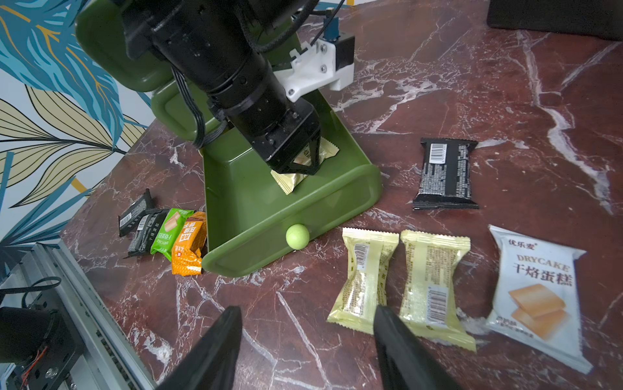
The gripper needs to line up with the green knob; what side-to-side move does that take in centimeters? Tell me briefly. Estimate: 1.0 cm left.
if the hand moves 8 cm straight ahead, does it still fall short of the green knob yes
